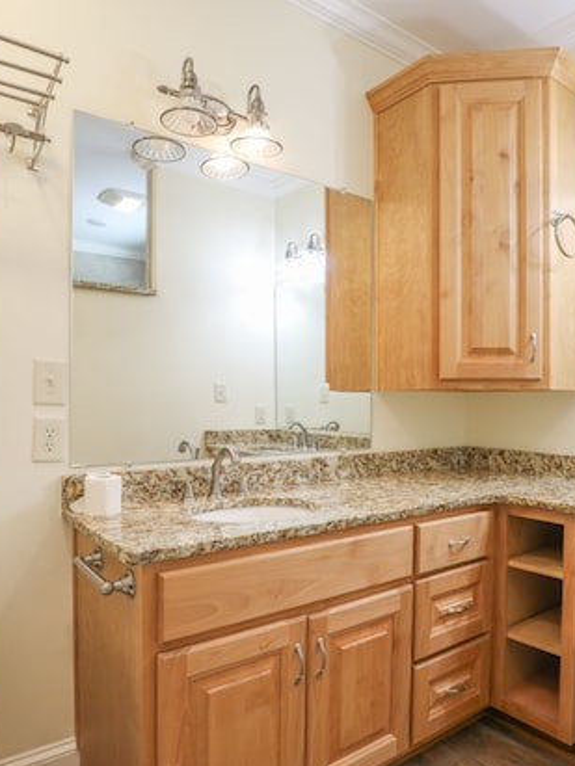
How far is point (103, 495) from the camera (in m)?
1.473
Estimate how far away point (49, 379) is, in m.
1.558
